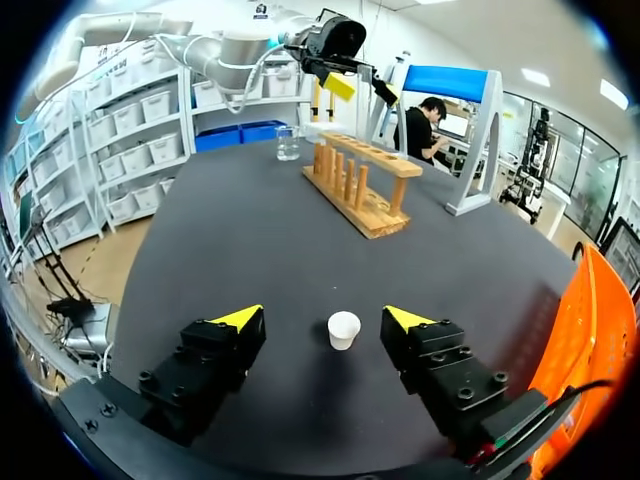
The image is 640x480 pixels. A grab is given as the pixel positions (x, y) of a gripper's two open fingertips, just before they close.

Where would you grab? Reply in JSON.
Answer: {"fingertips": [[313, 331], [370, 341]]}

